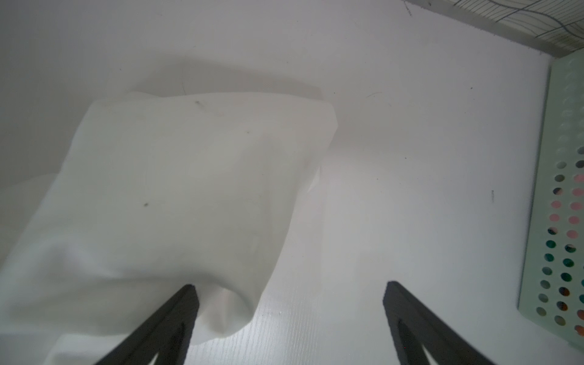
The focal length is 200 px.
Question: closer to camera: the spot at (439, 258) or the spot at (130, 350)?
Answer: spot at (130, 350)

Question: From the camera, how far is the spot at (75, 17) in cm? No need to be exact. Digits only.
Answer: 20

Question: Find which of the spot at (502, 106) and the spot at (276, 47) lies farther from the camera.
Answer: spot at (502, 106)

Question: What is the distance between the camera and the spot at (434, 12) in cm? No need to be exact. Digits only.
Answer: 27

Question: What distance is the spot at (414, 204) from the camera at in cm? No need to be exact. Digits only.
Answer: 24

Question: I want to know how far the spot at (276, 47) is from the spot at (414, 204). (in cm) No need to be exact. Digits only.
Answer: 23

